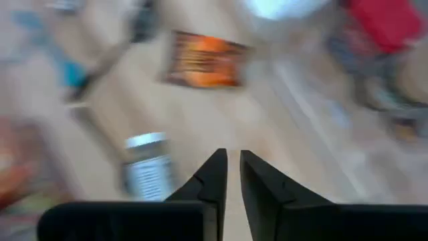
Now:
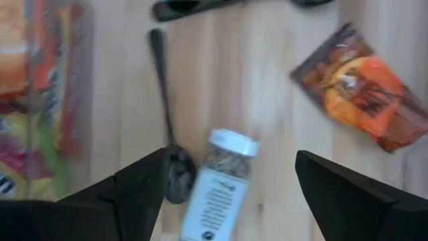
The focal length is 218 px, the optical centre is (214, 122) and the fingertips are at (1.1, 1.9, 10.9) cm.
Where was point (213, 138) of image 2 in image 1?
[127, 144]
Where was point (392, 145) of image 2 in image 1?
[239, 81]
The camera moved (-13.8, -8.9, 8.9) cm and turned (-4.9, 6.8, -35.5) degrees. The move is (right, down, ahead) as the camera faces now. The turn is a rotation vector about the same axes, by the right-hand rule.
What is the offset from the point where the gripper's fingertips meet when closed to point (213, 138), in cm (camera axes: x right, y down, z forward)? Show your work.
In image 1: (127, 144)
Lens distortion: small
With the camera's turn undone = (127, 144) rotated by (4.9, -6.8, 35.5) degrees = (106, 61)
Shift in x = 106 − 213 = -107 px
Pixels from centre = 106 − 214 = -108 px
Depth = (focal length × move right − pixels from centre × move ahead) / shift = (218 × (-13.8) − (-108) × 8.9) / (-107) = (-3008.4 − (-961.2)) / (-107) = -2047.2 / (-107) = 19.1 cm
Right of the camera = (x − centre x) × depth / focal length = (213 − 214) × 19.1 / 218 = -0.1 cm
Down from the camera = (y − centre y) × depth / focal length = (138 − 122) × 19.1 / 218 = 1.4 cm
Offset = (right, down, depth) − fingertips = (-0.1, 1.4, 19.1) − (1.1, 1.9, 10.9) = (-1.2, -0.5, 8.2) cm
Would closing now pinch that exact spot? no
